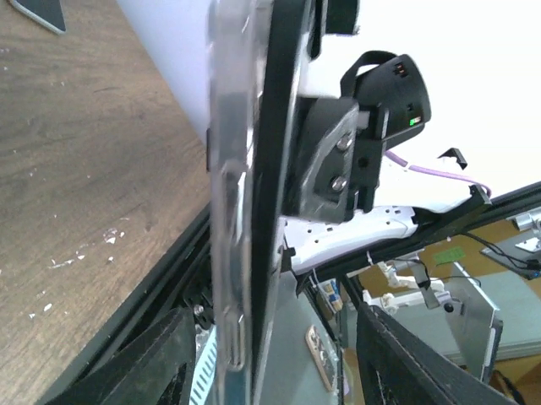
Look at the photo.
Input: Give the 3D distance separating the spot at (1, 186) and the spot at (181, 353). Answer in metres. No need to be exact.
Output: Looks like 0.34 metres.
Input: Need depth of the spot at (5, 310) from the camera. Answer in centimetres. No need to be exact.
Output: Looks like 28 centimetres.
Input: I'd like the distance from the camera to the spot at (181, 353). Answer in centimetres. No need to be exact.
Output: Somewhere near 8 centimetres.
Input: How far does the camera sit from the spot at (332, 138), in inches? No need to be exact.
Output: Roughly 6 inches.
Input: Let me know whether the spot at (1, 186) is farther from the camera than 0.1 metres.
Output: Yes
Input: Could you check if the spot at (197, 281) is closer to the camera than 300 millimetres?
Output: No
